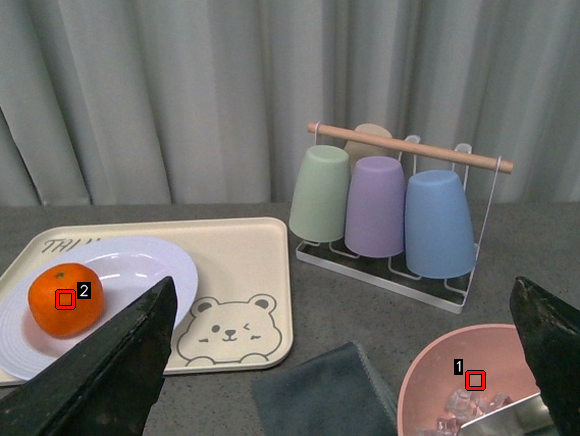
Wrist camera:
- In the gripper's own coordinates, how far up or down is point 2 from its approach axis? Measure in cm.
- 24.3 cm down
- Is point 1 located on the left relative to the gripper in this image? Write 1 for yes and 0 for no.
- 0
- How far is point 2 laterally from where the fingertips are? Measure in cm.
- 26.3 cm to the left
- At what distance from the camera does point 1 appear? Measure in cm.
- 35.8 cm
